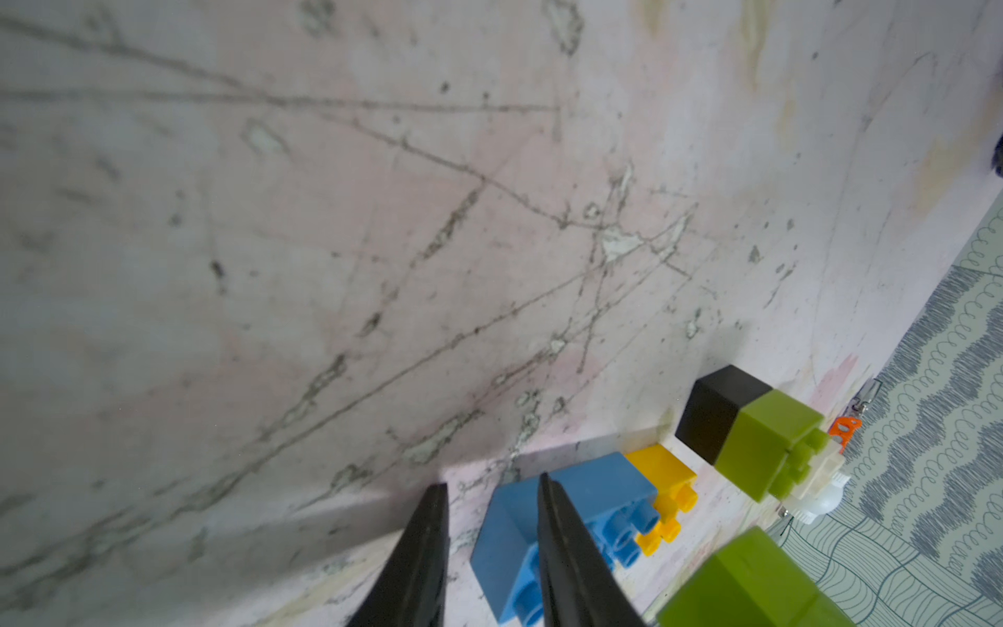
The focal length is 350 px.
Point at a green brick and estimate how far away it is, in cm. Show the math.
Location: (774, 436)
Opposite edges: (744, 491), (797, 400)
Size in the image = sqrt((797 - 744)^2 + (491 - 400)^2) = 105 px
Physical size: about 4.2 cm
Depth = focal length * physical size / size in the image = 350 * 4.2 / 105 = 14.0 cm
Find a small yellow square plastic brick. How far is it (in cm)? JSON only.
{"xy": [670, 475], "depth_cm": 14.2}
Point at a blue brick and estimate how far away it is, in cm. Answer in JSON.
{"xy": [607, 501], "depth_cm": 11.2}
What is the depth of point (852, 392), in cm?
40.9
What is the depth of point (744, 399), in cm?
14.8
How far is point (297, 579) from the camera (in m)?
0.08
